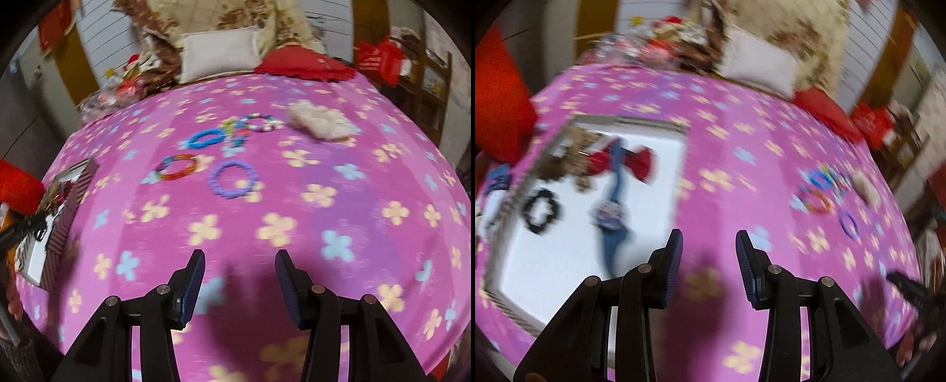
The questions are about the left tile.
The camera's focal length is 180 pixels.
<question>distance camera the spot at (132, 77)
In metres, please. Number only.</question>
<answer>0.715</answer>
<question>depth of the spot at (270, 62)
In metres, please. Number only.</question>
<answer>0.550</answer>
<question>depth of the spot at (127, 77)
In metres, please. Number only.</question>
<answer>0.704</answer>
